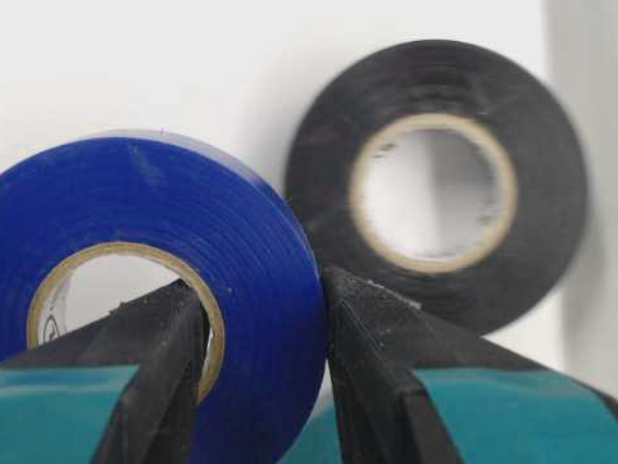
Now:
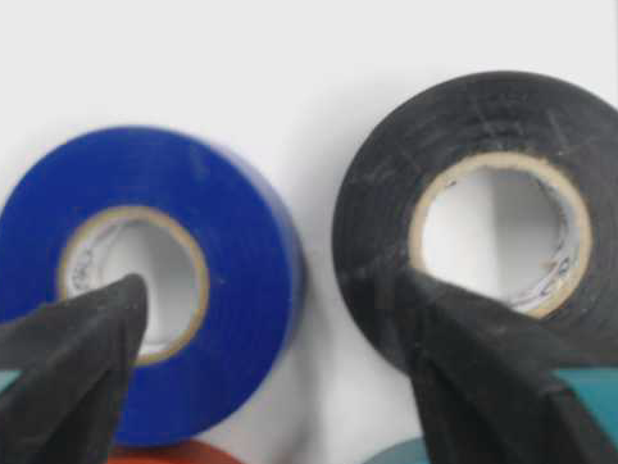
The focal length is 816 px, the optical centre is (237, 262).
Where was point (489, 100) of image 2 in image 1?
[417, 67]
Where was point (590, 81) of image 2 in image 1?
[514, 50]
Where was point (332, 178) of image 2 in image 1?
[284, 147]
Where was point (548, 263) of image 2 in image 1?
[480, 216]
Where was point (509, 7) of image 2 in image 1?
out of view
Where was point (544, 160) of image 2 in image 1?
[469, 120]
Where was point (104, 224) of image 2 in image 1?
moved
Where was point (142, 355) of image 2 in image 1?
moved
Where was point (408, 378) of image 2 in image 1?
moved
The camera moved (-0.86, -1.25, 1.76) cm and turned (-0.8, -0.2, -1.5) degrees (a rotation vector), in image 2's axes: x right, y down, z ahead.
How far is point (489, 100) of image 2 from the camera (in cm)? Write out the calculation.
In image 1: (417, 67)
Lens distortion: small
Without the rotation = (417, 67) rotated by (0.8, 0.2, 1.5) degrees = (426, 60)
Shift in x = 426 - 489 = -63 px
Pixels from centre = 426 - 237 = 189 px
Depth = (focal length * move right - pixels from centre * move ahead) / shift = (816 * (-0.86) - 189 * 1.76) / (-63) = (-701.76 - 332.64) / (-63) = -1034.4 / (-63) = 16.4 cm
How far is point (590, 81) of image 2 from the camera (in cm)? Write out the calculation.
In image 1: (514, 50)
Lens distortion: small
Without the rotation = (514, 50) rotated by (0.8, 0.2, 1.5) degrees = (524, 45)
Shift in x = 524 - 590 = -66 px
Pixels from centre = 524 - 237 = 287 px
Depth = (focal length * move right - pixels from centre * move ahead) / shift = (816 * (-0.86) - 287 * 1.76) / (-66) = (-701.76 - 505.12) / (-66) = -1206.88 / (-66) = 18.3 cm
